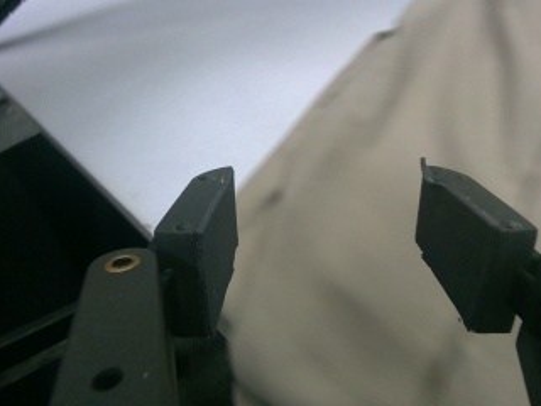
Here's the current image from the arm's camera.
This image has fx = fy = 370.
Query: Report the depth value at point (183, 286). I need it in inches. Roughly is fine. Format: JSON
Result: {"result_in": 3}
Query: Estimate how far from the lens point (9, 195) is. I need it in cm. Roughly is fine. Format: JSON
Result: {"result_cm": 33}
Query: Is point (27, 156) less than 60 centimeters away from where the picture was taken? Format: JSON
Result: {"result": true}
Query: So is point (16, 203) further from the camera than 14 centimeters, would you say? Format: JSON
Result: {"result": true}
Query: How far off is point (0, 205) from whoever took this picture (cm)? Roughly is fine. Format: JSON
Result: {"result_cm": 33}
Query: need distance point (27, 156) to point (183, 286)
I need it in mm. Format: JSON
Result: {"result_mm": 355}
